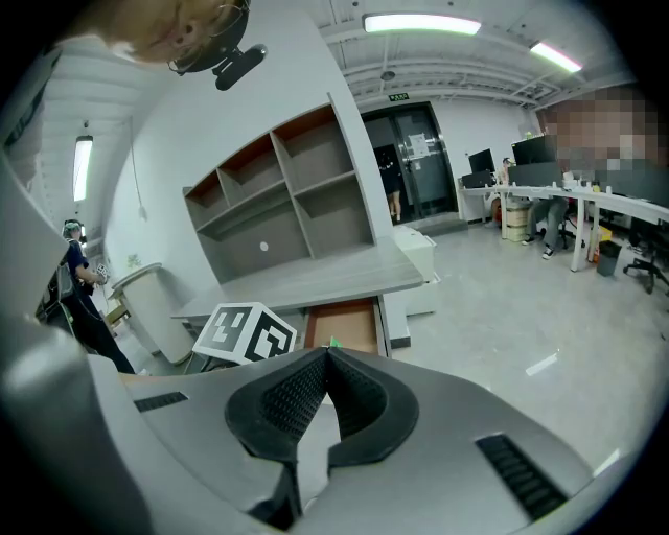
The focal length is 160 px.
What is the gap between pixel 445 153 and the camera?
2271mm

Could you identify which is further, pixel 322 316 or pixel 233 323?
pixel 322 316

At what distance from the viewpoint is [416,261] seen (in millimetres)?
952

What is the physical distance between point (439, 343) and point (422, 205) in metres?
2.866

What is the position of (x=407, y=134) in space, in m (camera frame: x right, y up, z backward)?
(1.430, 2.550, -2.313)

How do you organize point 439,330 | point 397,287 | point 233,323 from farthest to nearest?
1. point 439,330
2. point 397,287
3. point 233,323

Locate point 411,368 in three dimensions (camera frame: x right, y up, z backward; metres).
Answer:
(0.041, -0.052, -0.069)

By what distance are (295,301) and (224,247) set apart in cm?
76.5

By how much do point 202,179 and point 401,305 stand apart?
3.981 feet

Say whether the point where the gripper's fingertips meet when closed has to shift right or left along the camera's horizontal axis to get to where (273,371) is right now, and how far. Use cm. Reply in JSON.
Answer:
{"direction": "left", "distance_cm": 2.4}

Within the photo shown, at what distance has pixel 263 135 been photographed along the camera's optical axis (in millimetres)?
477

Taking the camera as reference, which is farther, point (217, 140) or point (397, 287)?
point (217, 140)

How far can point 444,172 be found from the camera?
245.7 centimetres

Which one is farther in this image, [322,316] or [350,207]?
[350,207]

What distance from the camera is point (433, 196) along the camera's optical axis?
8.837ft

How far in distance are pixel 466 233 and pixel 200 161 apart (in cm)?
358.8

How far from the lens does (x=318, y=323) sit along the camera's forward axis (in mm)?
450

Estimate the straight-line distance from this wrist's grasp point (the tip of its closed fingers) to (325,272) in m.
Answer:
0.369

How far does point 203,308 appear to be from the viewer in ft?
1.645

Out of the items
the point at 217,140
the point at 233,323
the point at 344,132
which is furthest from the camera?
the point at 217,140

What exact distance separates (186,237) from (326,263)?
106.6 centimetres

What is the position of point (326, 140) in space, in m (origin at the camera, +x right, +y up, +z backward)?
(-0.022, 0.532, -0.555)

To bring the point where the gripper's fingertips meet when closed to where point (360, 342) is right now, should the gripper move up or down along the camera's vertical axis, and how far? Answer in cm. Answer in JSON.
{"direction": "down", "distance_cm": 13.0}

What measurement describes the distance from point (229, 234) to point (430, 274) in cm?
128.0

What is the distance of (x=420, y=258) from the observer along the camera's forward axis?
939mm

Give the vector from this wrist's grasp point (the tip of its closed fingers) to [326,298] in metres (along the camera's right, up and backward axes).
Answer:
(-0.004, -0.010, -0.217)

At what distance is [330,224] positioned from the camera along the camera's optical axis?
69.5cm
